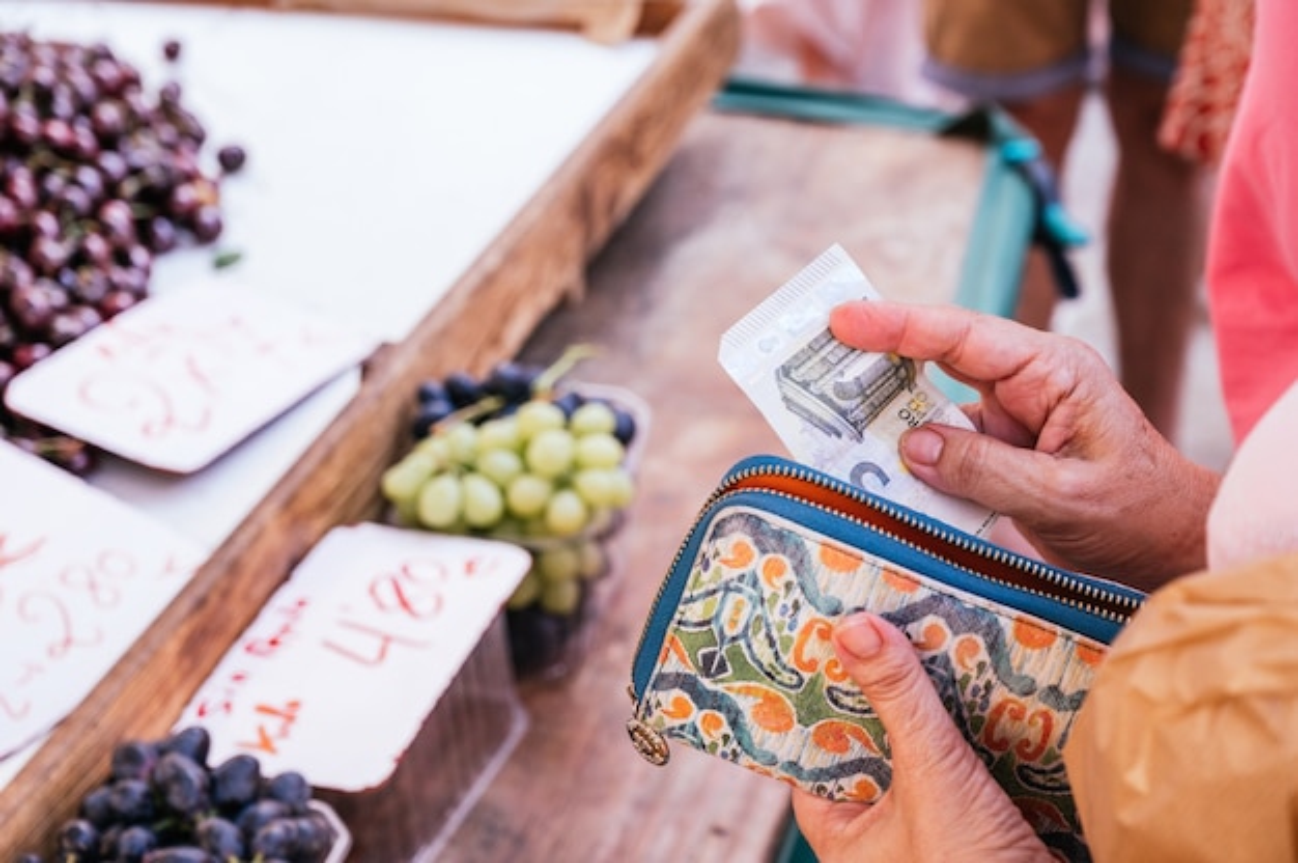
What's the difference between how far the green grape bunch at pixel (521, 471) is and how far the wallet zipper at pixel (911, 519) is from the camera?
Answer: 19.0 cm
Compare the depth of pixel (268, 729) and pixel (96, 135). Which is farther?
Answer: pixel (96, 135)
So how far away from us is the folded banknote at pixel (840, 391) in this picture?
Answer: 67.8 cm
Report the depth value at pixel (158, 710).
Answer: 75.8 cm
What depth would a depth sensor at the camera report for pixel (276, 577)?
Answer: 82.0 cm
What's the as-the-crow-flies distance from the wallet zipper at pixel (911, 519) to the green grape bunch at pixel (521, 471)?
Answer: 23.5 cm
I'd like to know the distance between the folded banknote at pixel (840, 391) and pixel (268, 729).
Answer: 25.5 cm
